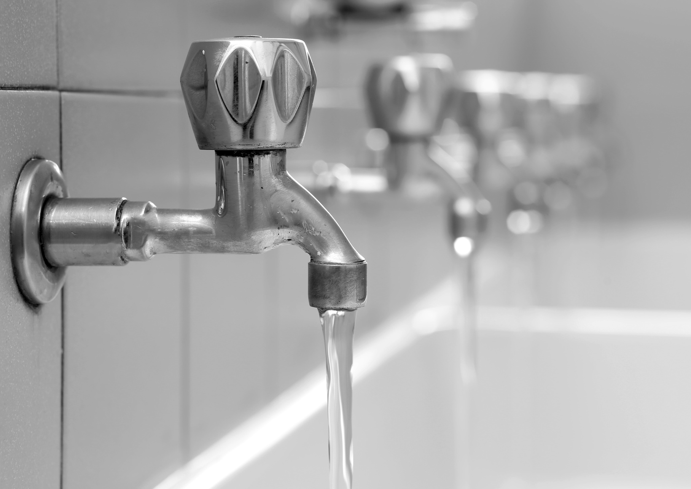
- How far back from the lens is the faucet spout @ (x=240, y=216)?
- 57.8 centimeters
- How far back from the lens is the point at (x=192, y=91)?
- 55.2 centimeters
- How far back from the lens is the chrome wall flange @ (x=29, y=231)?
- 58.6 centimeters
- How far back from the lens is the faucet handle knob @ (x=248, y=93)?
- 54.4 centimeters
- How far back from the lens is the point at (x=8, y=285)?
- 57.9 centimeters
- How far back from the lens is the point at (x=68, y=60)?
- 62.9 centimeters
